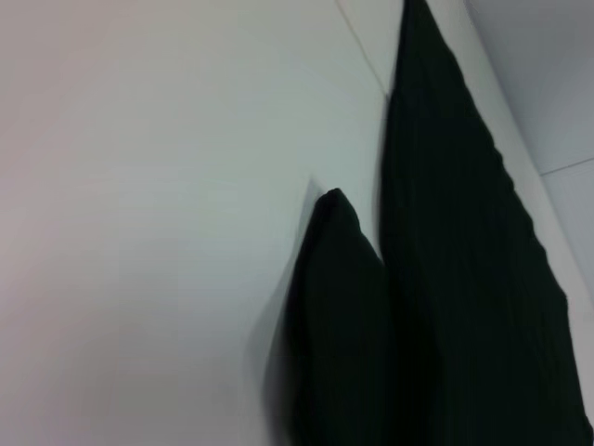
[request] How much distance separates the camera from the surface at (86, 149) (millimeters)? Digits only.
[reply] 150
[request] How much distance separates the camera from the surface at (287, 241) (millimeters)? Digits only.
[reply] 223
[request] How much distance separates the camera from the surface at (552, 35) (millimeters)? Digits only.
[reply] 873
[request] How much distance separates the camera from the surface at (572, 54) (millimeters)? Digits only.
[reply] 883
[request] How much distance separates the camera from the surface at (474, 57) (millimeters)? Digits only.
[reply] 793
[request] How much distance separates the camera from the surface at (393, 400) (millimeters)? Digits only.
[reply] 267
